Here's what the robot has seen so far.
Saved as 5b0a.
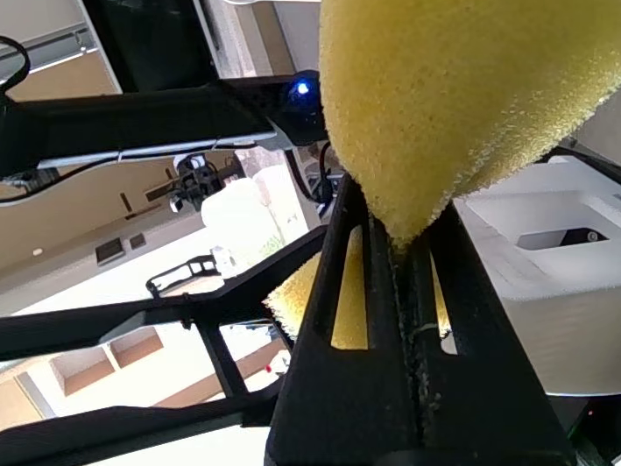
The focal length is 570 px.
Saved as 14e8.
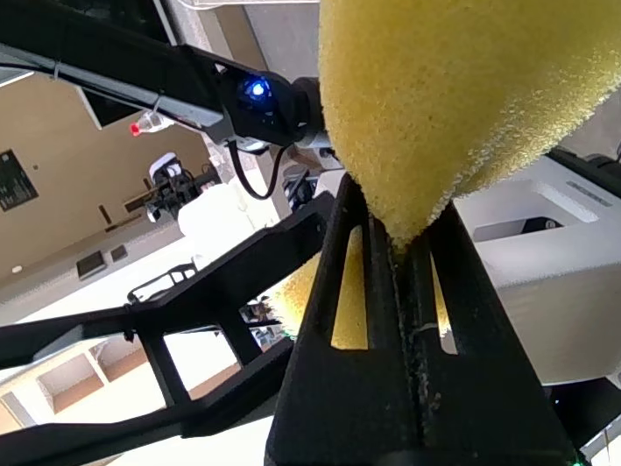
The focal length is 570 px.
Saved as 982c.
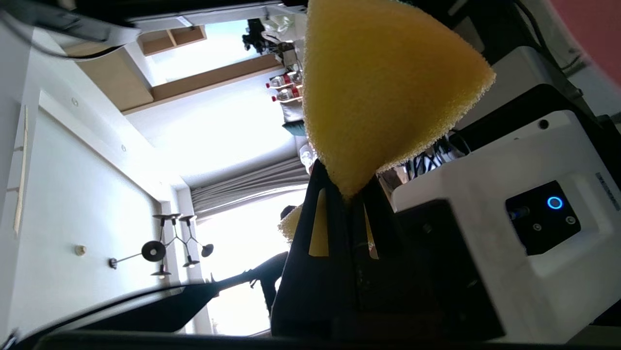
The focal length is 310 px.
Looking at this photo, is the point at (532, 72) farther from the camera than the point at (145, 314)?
yes
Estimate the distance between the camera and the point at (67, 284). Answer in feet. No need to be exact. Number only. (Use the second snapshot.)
13
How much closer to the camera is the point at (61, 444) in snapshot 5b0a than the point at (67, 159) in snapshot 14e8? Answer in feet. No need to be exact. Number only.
13
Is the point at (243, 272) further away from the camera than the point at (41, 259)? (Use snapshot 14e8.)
no
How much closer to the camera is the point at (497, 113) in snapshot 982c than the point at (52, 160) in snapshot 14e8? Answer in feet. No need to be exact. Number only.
12
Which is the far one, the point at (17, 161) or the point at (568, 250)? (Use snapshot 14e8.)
point at (17, 161)
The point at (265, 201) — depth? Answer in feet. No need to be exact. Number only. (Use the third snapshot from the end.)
6
